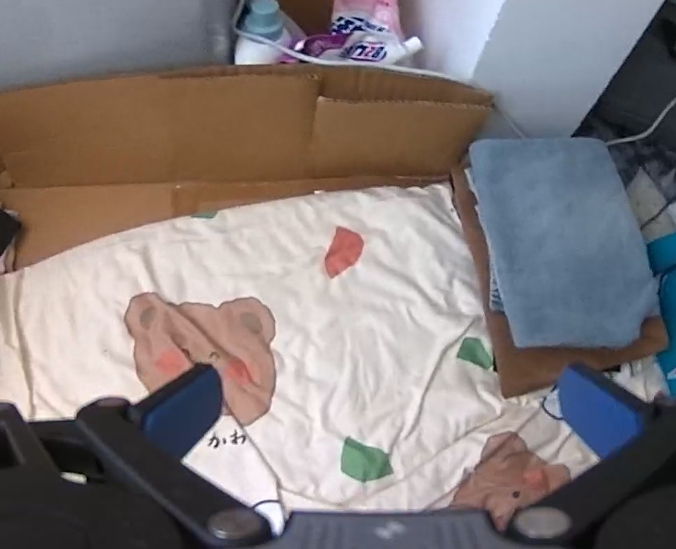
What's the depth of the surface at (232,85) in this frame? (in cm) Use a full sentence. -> The surface at (232,85) sits 60 cm from the camera.
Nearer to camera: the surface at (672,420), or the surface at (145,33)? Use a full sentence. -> Between the surface at (672,420) and the surface at (145,33), the one closer to the camera is the surface at (672,420).
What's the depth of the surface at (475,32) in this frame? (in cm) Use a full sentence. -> Along the camera's viewing axis, the surface at (475,32) is 58 cm out.
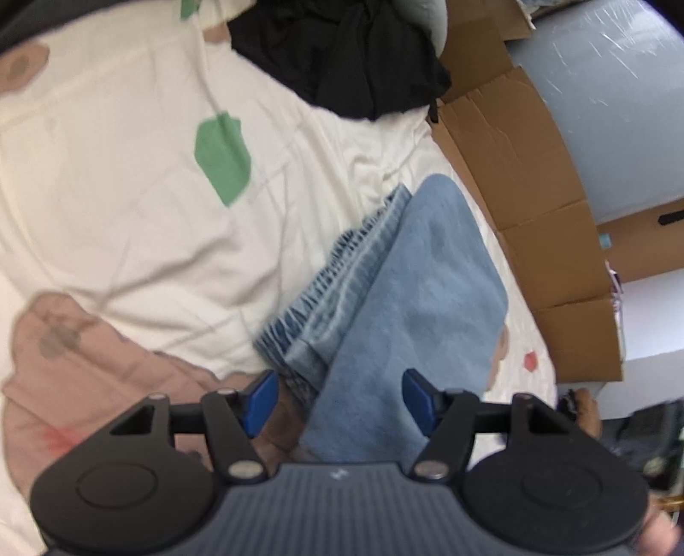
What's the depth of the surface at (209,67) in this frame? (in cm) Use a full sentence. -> The surface at (209,67) sits 20 cm from the camera.
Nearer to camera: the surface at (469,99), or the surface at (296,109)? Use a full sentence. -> Between the surface at (469,99) and the surface at (296,109), the one closer to the camera is the surface at (296,109).
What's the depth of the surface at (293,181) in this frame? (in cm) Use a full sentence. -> Along the camera's viewing axis, the surface at (293,181) is 25 cm out.
